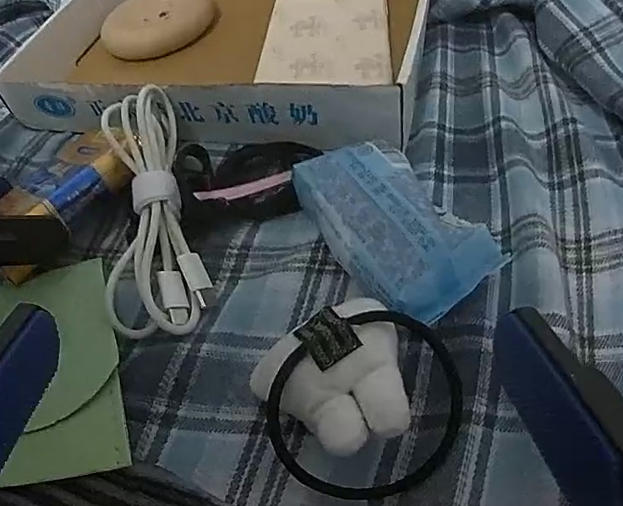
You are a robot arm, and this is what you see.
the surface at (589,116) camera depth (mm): 210
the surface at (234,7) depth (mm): 325
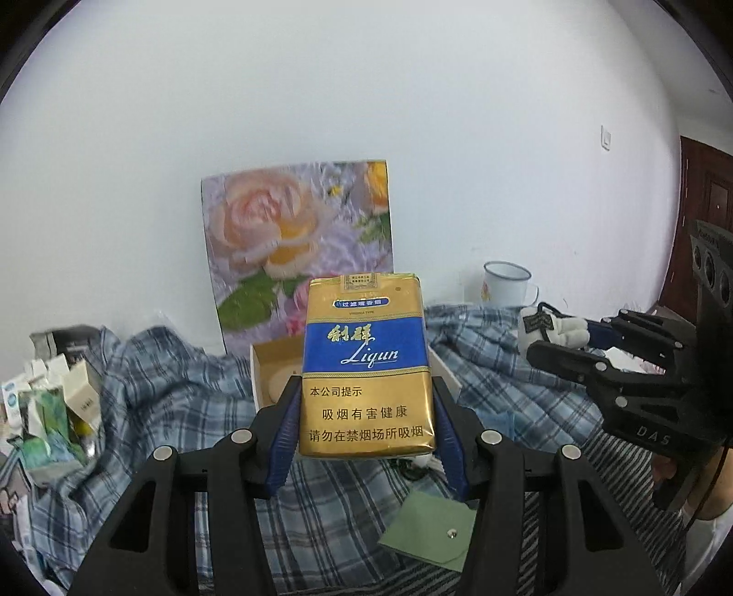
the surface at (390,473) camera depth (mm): 258
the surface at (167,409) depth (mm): 290
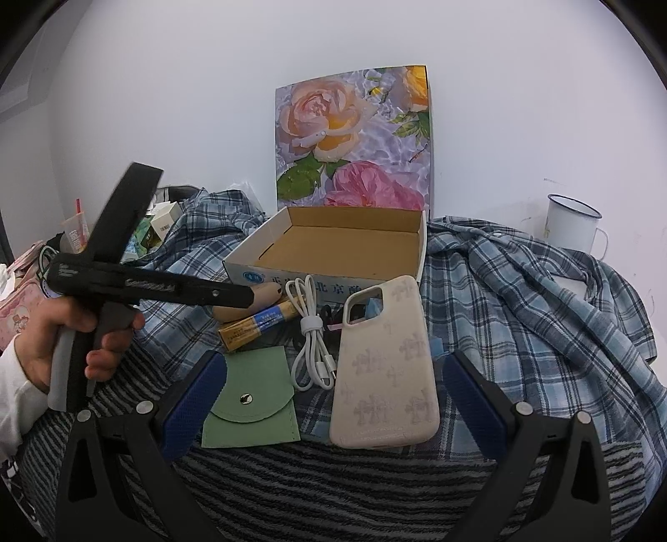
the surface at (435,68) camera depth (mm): 304
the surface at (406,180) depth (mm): 412
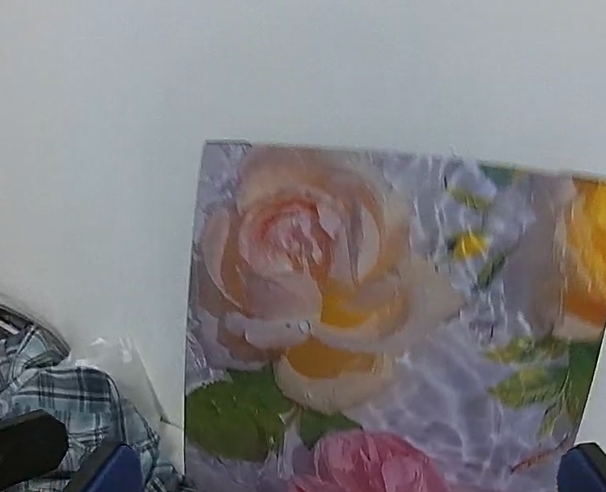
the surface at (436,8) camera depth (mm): 278
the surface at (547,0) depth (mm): 245
